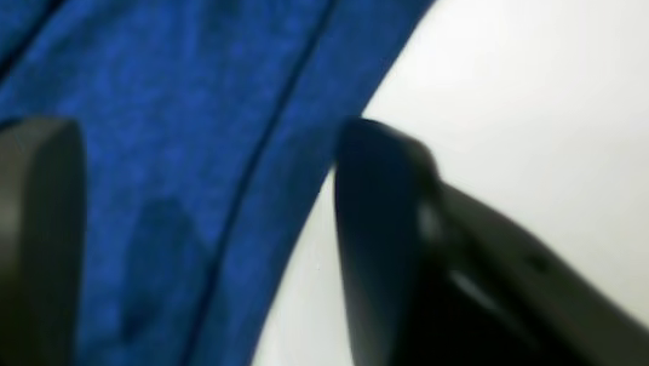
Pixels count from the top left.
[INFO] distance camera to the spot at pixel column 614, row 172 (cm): 13
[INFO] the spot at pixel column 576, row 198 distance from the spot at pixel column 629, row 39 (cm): 3
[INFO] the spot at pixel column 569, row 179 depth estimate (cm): 13
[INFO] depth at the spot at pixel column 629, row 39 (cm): 13
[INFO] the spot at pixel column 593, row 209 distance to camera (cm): 13
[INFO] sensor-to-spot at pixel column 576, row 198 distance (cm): 13
